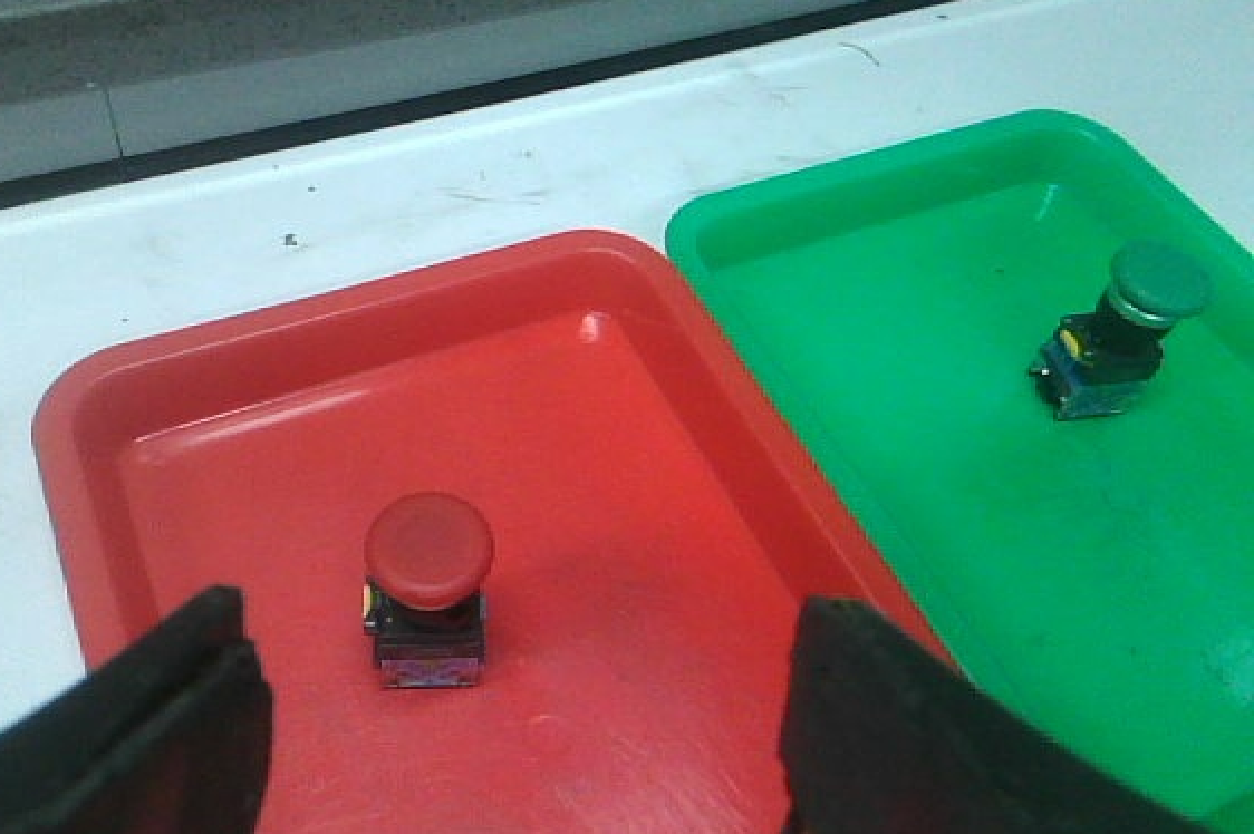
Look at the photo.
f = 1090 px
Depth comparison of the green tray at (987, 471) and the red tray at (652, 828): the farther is the green tray.
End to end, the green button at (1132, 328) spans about 8.1 centimetres.
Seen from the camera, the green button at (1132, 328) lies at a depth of 43.4 centimetres.
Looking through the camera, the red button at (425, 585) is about 31.6 centimetres away.
